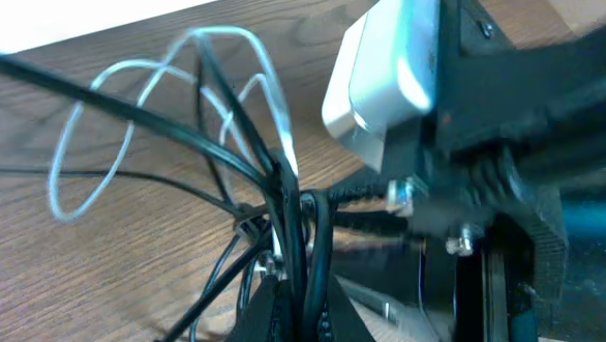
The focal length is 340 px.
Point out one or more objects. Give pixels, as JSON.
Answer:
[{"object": "white cord", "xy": [221, 33]}, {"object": "black cords", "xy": [175, 137]}, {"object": "white block", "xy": [382, 61]}]

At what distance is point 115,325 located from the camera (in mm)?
290

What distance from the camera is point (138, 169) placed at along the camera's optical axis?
1.116ft

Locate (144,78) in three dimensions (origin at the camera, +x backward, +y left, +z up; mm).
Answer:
(-375, 178, 103)

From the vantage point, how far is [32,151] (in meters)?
0.318

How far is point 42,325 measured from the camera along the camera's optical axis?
27.6 centimetres

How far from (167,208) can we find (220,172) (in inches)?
2.59

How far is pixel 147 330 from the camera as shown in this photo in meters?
0.295

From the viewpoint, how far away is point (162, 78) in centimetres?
38.1

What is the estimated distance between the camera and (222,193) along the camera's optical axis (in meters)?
0.356

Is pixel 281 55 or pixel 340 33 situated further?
pixel 340 33

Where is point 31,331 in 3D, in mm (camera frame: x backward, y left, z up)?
(-273, 225, -133)

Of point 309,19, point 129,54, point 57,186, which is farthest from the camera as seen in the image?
point 309,19

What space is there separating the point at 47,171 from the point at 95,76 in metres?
0.113

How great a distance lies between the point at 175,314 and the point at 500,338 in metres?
0.285

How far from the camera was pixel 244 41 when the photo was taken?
16.88 inches

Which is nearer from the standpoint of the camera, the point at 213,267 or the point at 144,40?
the point at 213,267

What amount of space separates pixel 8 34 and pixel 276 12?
29.7 cm
